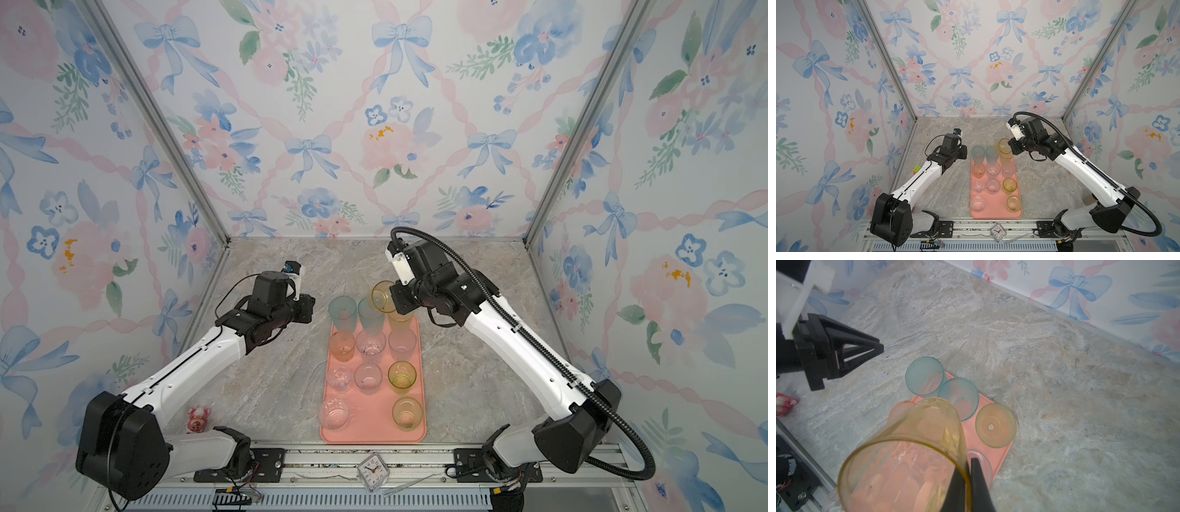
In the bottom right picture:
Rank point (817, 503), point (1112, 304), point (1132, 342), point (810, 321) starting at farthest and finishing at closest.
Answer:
point (1132, 342) > point (1112, 304) > point (817, 503) > point (810, 321)

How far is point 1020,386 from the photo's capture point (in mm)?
388

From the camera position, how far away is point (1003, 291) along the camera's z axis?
48.2 centimetres

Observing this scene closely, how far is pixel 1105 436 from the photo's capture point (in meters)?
0.34

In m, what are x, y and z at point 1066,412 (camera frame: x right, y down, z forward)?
(0.252, 0.063, 0.360)

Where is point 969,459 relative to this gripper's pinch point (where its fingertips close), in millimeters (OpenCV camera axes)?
(4, 105, 224)

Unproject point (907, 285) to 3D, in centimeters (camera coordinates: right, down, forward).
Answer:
(-22.0, -34.4, 52.0)

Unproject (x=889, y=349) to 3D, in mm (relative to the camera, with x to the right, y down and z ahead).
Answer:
(-247, -109, 448)

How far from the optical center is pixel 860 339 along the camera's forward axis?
217 millimetres

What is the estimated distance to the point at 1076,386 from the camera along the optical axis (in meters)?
0.38

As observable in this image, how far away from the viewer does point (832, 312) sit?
0.54 m

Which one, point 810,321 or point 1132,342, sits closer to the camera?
point 810,321

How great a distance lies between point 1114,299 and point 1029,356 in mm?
242

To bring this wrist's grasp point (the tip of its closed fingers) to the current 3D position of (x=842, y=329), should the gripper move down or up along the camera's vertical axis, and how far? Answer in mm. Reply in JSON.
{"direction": "up", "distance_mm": 131}

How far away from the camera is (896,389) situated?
408 mm

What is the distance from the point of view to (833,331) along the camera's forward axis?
0.620ft

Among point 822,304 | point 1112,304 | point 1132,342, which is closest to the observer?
point 1112,304

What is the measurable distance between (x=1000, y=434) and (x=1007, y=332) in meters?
0.30

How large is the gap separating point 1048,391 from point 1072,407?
66mm

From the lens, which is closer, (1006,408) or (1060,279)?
(1006,408)

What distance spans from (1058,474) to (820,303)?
2.900 feet

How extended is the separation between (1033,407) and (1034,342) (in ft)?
0.60

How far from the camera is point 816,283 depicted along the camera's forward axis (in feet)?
0.51

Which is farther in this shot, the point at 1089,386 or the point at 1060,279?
the point at 1060,279

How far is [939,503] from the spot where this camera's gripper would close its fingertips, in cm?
4.1

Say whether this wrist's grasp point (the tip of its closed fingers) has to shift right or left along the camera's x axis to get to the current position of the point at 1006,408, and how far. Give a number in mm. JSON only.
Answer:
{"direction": "right", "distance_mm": 76}

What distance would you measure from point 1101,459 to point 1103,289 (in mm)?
394
